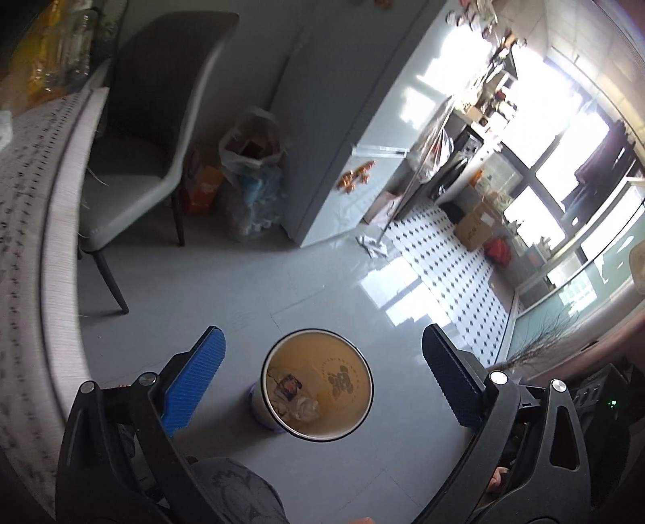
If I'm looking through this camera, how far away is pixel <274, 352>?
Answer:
45.3 cm
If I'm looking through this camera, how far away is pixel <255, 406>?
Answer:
59.0 cm
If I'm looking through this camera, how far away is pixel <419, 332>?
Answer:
121.8 cm
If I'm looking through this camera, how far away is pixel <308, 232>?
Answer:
111.2 cm
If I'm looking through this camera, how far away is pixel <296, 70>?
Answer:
81.6 cm
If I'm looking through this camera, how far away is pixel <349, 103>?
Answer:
73.1 cm
